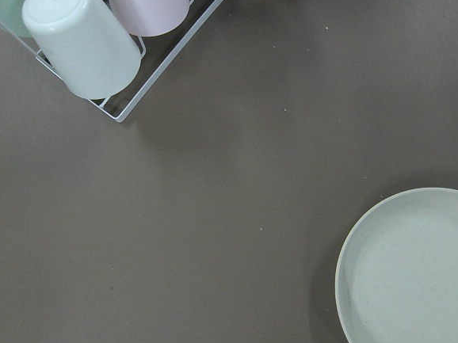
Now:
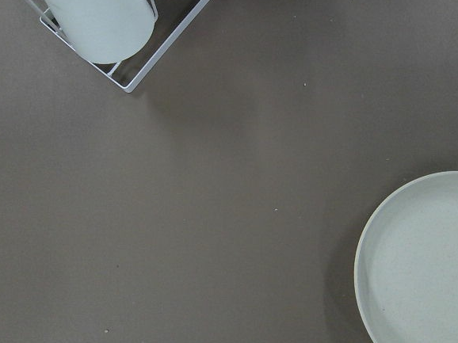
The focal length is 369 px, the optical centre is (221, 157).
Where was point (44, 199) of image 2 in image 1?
[42, 225]
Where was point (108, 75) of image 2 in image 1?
[100, 107]
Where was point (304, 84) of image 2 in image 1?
[284, 109]
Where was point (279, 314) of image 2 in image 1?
[267, 329]
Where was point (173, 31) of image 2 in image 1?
[161, 63]
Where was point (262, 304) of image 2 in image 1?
[251, 320]
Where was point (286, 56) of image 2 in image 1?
[266, 84]
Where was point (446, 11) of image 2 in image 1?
[414, 37]
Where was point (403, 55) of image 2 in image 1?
[376, 79]
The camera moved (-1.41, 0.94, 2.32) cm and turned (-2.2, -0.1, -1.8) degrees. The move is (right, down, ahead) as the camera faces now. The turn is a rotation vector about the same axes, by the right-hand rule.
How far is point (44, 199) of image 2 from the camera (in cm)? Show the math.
Match in image 1: (42, 225)
Lens distortion: small
Corrected for the turn = (42, 225) rotated by (2.2, 0.1, 1.8) degrees = (42, 205)
Parallax in y = 205 - 199 = 6 px, too small to triangulate
Depth ≈ 38.6 cm
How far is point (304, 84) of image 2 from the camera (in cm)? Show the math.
Match in image 1: (284, 109)
Lens distortion: small
Corrected for the turn = (284, 109) rotated by (2.2, 0.1, 1.8) degrees = (287, 97)
Parallax in x = 287 - 304 = -17 px
Pixels from centre = 287 - 221 = 66 px
Depth = (focal length · move right - pixels from centre · move ahead) / parallax = (369 · (-1.41) - 66 · 2.32) / (-17) = (-520.29 - 153.12) / (-17) = -673.41 / (-17) = 39.6 cm
